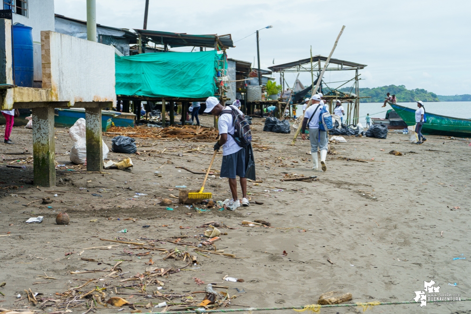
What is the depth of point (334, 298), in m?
3.576
